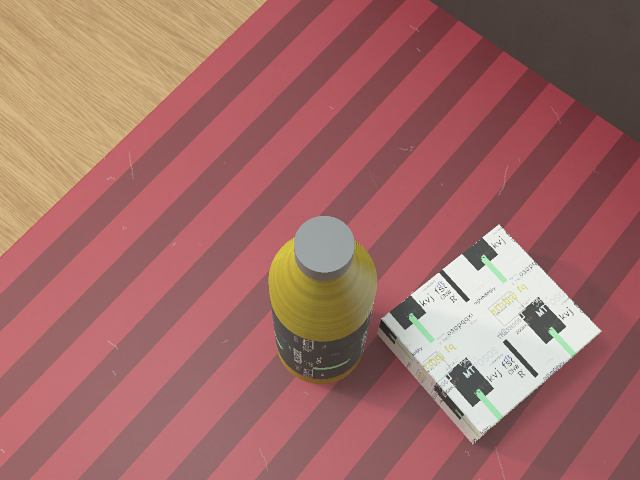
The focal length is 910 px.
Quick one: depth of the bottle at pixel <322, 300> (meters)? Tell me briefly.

0.473 meters, roughly.

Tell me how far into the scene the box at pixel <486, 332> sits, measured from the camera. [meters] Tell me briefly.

Roughly 0.581 meters.

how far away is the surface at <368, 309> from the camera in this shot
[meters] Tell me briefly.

The depth is 0.496 meters.

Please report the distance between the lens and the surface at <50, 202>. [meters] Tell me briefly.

It's about 1.546 meters away.

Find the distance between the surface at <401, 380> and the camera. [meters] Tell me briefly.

The surface at <401, 380> sits about 0.608 meters away.

